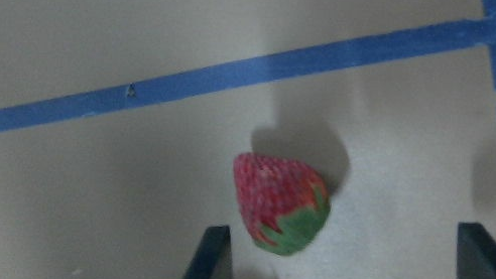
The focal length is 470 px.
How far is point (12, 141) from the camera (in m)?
0.202
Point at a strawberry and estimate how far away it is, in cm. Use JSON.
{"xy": [281, 194], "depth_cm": 15.0}
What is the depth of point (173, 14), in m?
0.175
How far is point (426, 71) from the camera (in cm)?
15.9
